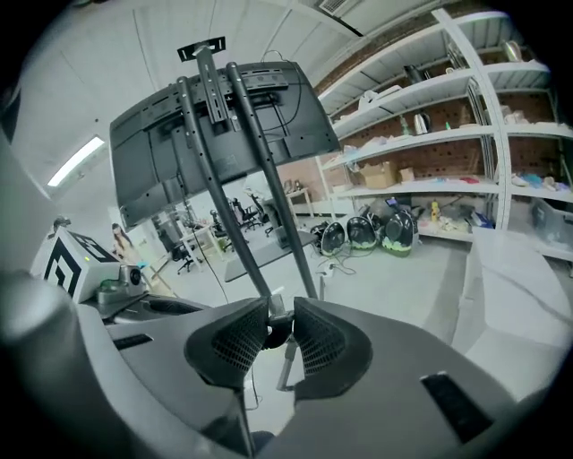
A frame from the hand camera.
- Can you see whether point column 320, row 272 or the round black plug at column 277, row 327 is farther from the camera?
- point column 320, row 272
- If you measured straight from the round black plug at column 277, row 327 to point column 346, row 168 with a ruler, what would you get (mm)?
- roughly 2613 millimeters
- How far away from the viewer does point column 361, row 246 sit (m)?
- roughly 1.390 meters
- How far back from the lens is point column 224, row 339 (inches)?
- roughly 2.3 inches
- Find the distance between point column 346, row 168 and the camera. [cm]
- roughly 214.8 centimeters
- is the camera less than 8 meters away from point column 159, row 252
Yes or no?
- yes
